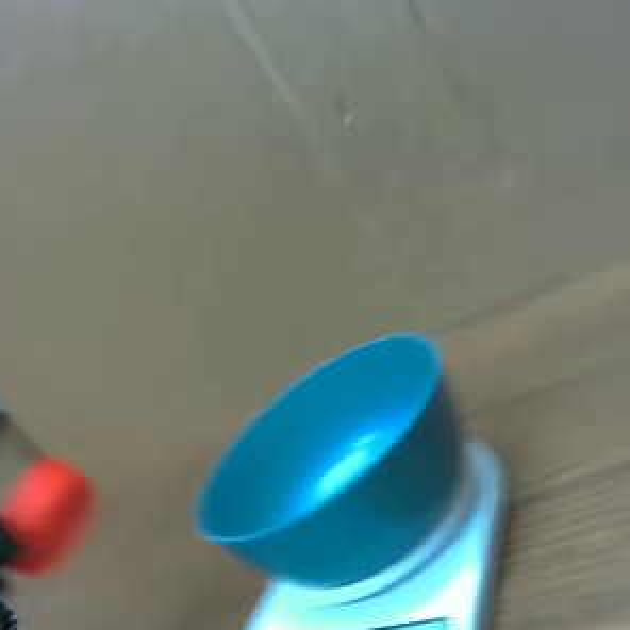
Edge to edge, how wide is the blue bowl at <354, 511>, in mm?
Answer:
134 mm
